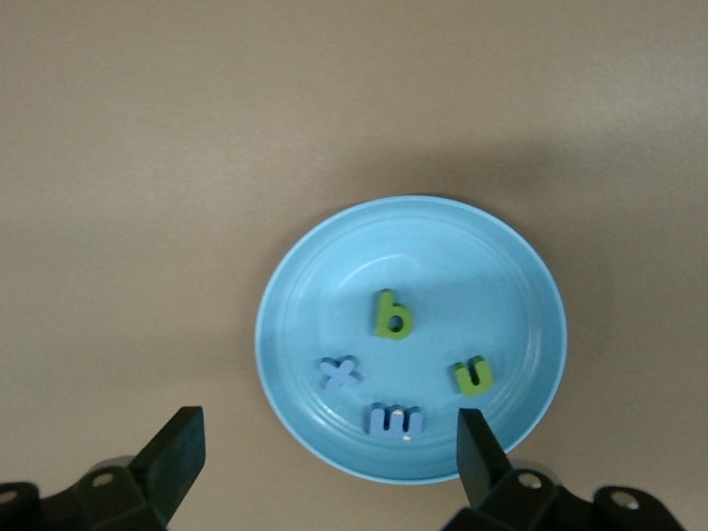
What's the depth of the blue plate at (443, 254) in this frame?
about 0.284 meters
Which is closer: the surface at (516, 483), the surface at (298, 68)?
the surface at (516, 483)
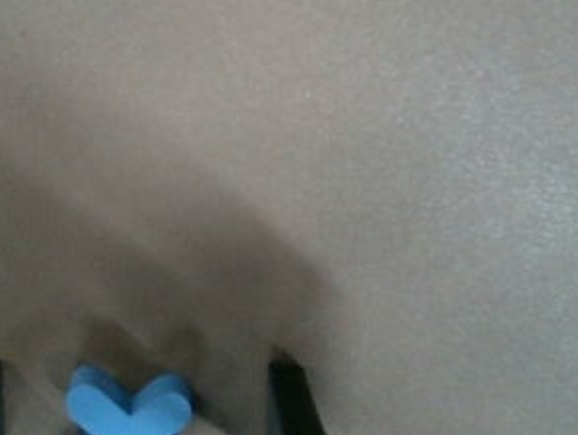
What's the depth of the surface at (259, 380) in this frame?
about 0.157 meters
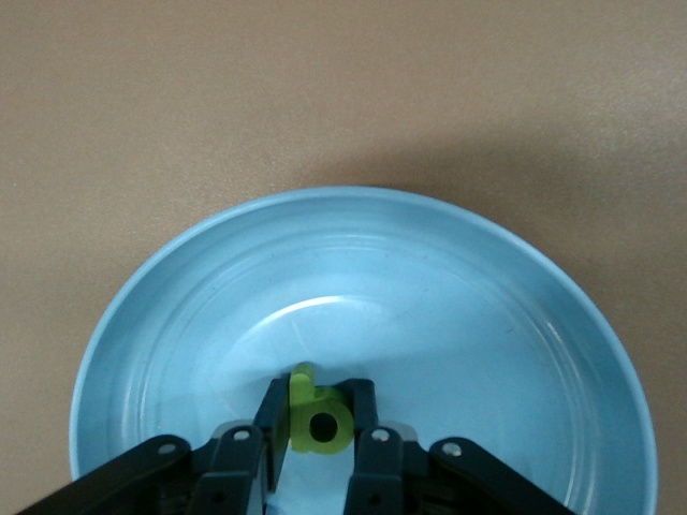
What's the depth of the surface at (517, 280) in this frame?
about 0.135 meters
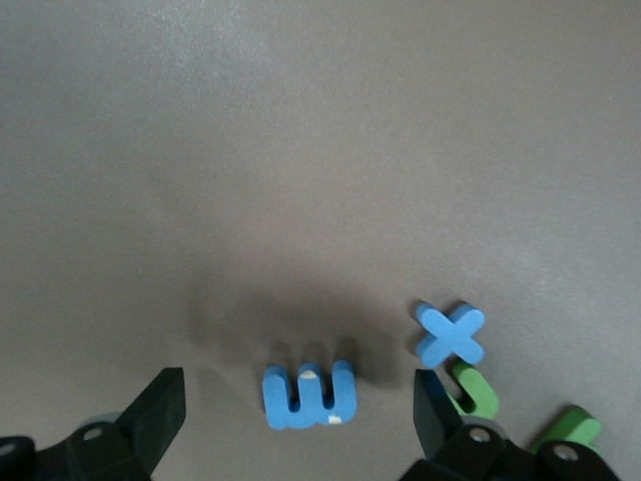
What's the depth of the green letter at (473, 393) in this frame?
about 0.152 meters
